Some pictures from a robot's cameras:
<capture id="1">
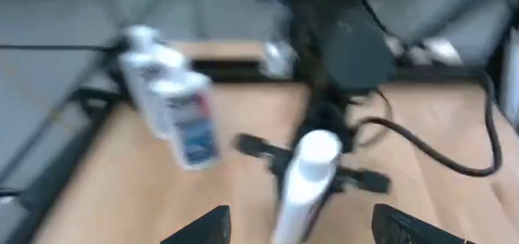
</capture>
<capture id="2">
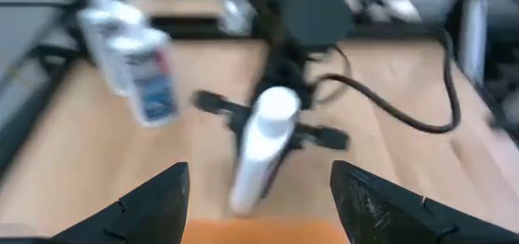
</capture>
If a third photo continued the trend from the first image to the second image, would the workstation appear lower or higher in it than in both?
higher

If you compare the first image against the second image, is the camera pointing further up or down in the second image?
down

